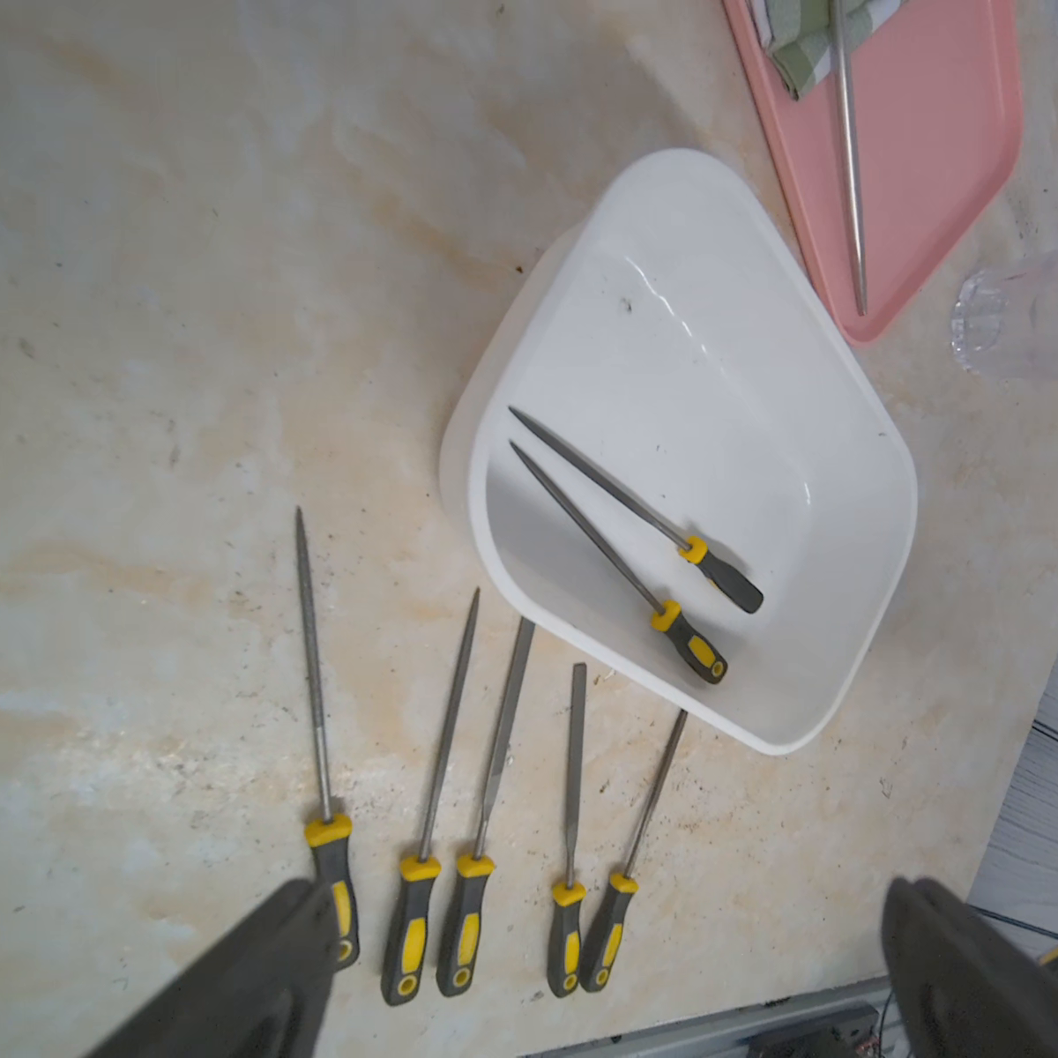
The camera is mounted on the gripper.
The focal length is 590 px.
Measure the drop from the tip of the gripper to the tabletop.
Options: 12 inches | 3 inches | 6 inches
6 inches
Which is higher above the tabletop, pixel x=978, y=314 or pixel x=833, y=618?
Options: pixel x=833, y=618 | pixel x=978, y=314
pixel x=833, y=618
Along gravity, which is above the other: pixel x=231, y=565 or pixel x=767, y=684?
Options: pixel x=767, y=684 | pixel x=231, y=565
pixel x=767, y=684
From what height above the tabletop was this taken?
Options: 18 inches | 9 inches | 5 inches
9 inches
